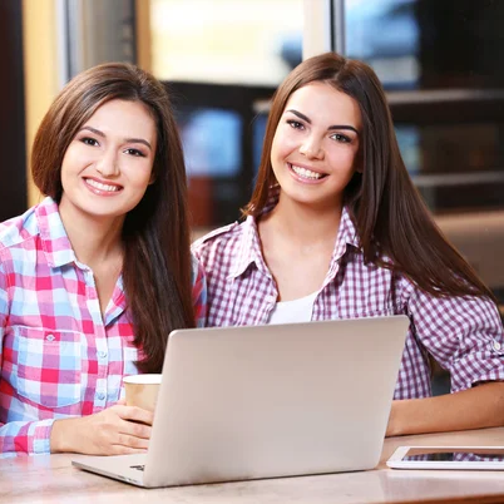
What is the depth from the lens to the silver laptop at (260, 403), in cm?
267.1
